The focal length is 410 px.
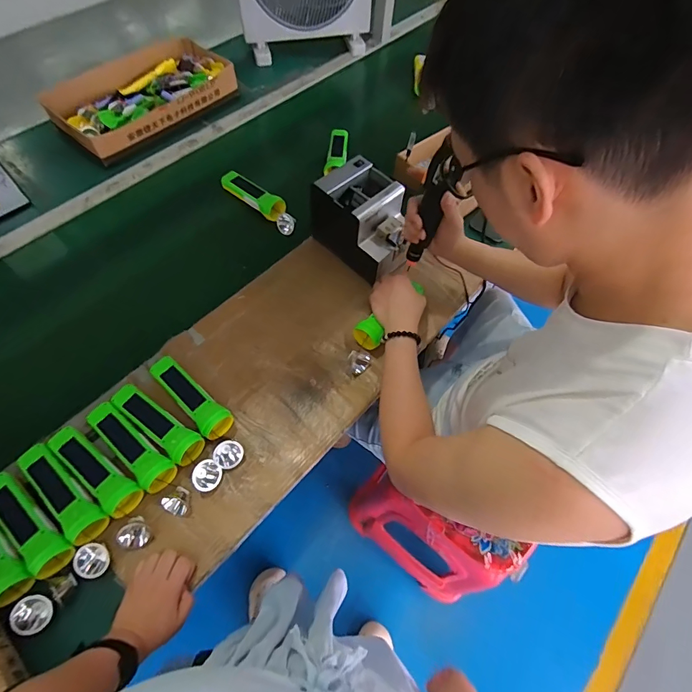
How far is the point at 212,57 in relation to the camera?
103.2 cm

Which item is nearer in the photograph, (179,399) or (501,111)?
(501,111)

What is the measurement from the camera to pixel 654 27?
0.22 meters

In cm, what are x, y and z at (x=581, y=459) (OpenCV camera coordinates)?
(17.9, 8.6, 30.9)

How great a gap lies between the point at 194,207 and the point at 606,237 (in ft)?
2.58

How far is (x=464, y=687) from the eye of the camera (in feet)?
1.76

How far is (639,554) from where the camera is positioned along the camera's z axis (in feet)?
4.00

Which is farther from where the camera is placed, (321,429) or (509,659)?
(509,659)

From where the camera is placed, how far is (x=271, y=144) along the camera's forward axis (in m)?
1.14

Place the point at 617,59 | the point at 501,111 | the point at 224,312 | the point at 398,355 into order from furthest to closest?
the point at 224,312, the point at 398,355, the point at 501,111, the point at 617,59

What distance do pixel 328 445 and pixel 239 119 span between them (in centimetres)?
85.9

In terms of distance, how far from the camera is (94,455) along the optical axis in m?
0.59

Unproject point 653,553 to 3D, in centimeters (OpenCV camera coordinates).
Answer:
(91.5, 61.7, 121.0)

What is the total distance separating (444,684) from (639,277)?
575 mm

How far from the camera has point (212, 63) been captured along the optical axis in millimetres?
1027

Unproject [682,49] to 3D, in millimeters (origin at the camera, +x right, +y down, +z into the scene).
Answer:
(184, -162, 222)

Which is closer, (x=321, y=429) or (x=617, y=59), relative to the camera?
(x=617, y=59)

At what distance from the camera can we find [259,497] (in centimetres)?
61.6

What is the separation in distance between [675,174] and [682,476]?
22.3cm

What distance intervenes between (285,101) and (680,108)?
3.478 ft

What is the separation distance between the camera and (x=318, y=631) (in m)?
0.46

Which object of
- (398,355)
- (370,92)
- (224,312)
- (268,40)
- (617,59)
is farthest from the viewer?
(370,92)

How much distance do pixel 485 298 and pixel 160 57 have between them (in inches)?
42.23
